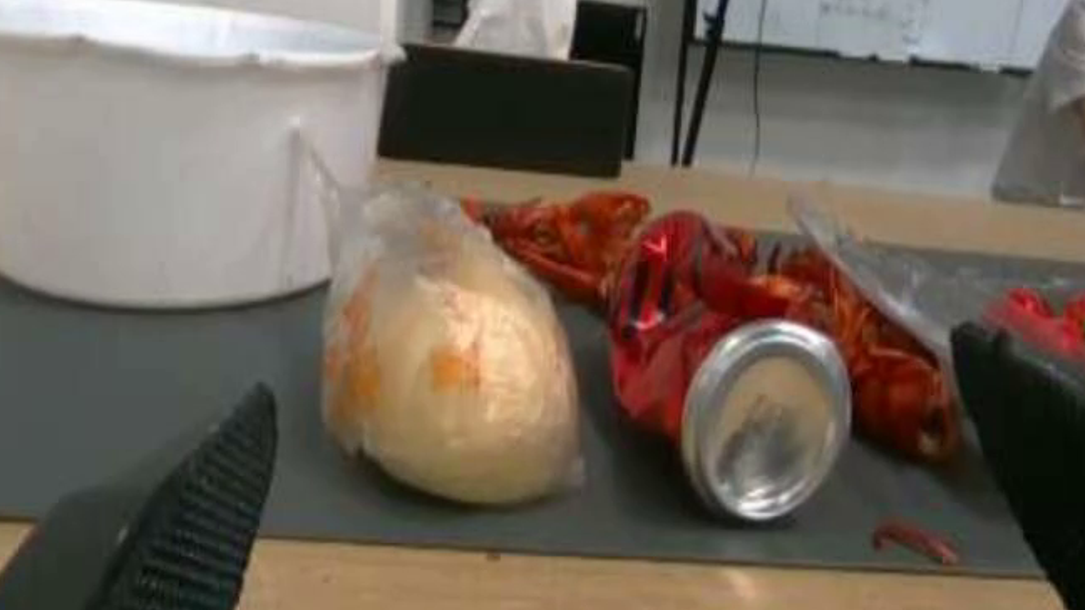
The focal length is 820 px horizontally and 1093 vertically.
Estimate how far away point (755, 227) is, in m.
0.628
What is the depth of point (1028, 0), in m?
2.605
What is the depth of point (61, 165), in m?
0.326
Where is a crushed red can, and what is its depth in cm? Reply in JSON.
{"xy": [744, 404], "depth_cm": 24.2}
